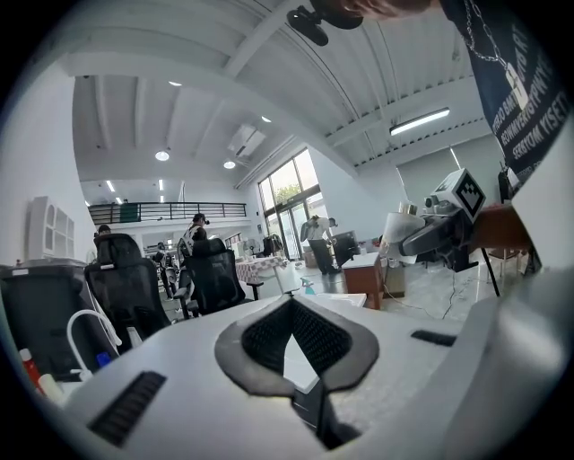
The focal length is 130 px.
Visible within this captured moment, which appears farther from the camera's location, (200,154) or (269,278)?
(200,154)

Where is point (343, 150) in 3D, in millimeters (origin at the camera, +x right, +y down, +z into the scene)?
(1253, -1795, 2735)

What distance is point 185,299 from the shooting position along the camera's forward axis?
84.0 cm

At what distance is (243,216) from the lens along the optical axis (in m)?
6.98

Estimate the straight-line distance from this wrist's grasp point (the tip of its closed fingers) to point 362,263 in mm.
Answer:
1790

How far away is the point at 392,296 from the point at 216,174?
8158 mm

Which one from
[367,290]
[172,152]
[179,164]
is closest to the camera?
[367,290]

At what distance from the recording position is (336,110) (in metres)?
1.58

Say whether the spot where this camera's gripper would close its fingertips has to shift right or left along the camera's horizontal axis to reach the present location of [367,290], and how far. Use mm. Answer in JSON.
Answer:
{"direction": "right", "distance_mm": 987}

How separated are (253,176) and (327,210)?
13.467 ft

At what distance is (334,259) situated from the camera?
12.215 ft

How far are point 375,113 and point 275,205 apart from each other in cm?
510.2

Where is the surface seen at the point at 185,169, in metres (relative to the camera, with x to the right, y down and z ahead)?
(-4.925, -2.845, 5.267)

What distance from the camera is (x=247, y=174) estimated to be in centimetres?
620.1

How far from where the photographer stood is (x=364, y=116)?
5.544ft

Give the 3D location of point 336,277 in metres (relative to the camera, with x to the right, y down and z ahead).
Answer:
(1.122, 1.120, 2.946)

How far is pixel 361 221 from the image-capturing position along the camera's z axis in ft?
12.37

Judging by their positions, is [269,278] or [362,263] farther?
[269,278]

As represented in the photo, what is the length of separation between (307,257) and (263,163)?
4.38 meters

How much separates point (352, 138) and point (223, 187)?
641.0 cm

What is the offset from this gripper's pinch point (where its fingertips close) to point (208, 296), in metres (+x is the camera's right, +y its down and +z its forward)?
(-0.780, 0.598, 1.016)

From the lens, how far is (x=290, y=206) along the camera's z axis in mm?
5740

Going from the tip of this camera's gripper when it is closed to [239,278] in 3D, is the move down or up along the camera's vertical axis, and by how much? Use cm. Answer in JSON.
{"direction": "down", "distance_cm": 79.5}

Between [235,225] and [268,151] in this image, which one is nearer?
[268,151]

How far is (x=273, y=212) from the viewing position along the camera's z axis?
20.857ft

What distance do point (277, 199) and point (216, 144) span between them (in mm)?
3741

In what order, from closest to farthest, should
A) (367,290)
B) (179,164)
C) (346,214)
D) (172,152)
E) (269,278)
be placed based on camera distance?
(367,290)
(269,278)
(346,214)
(172,152)
(179,164)
